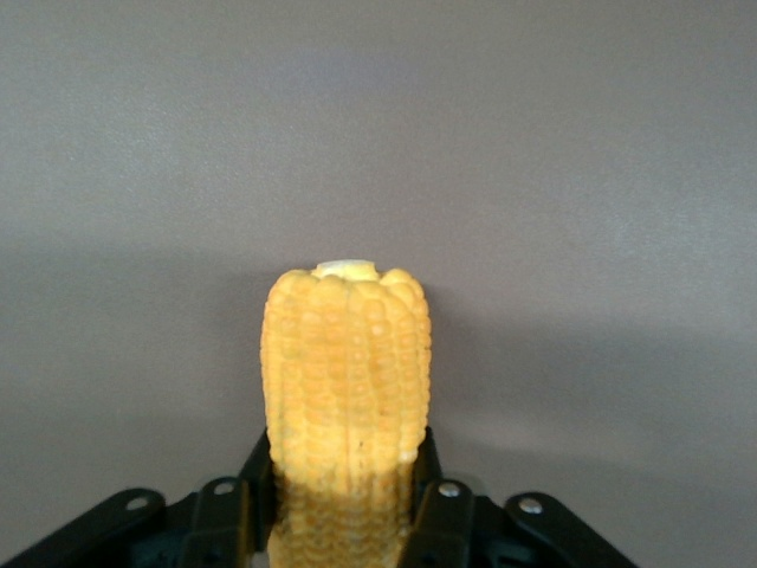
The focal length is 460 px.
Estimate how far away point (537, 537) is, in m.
0.097
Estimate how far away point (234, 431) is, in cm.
16.4
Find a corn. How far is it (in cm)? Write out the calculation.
Position in the image: (345, 340)
Endpoints: (266, 414), (427, 414)
Size in pixels = 427 - 266 = 161 px
True size ~ 4.7 cm
Depth = focal length * true size / size in pixels = 460 * 4.7 / 161 = 13.4 cm
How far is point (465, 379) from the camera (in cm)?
16.2
